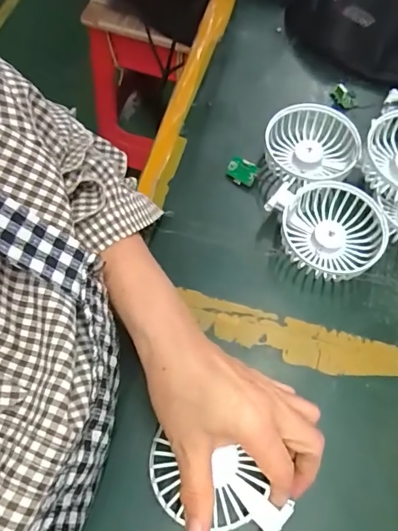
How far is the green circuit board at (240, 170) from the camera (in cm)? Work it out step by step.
Opposite edges: (227, 165), (256, 179)
True span ≈ 3.1 cm
Span in the image = √((256 - 227)² + (179 - 165)²) = 32 px
Focal length ≈ 420 px
Depth = focal length · true span / span in the image = 420 · 3.1 / 32 = 40.7 cm
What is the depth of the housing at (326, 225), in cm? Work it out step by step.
Opposite edges: (265, 210), (382, 211)
True span ≈ 10.4 cm
Span in the image = √((382 - 265)² + (211 - 210)²) = 117 px
Depth = focal length · true span / span in the image = 420 · 10.4 / 117 = 37.3 cm
